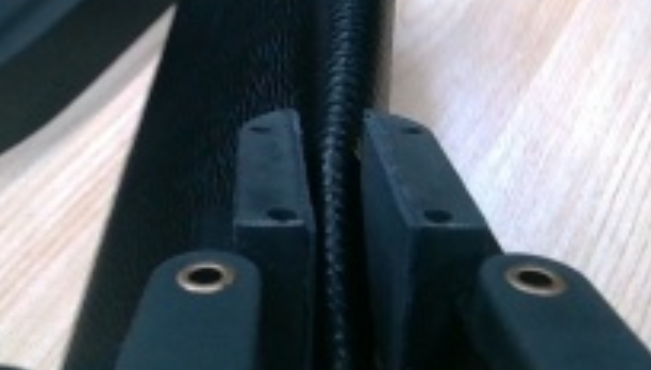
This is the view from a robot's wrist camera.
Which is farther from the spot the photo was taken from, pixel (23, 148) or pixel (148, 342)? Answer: Pixel (23, 148).
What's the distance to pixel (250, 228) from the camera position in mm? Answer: 78 millimetres.
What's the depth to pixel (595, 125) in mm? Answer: 186 millimetres.
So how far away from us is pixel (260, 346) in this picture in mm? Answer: 65 millimetres.
